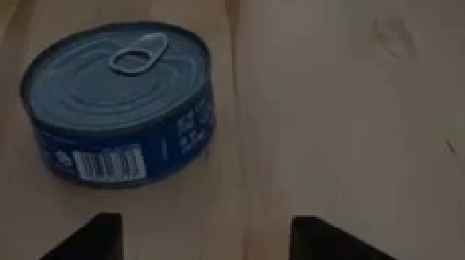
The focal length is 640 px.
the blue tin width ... 0.078 metres
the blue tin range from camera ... 0.264 metres
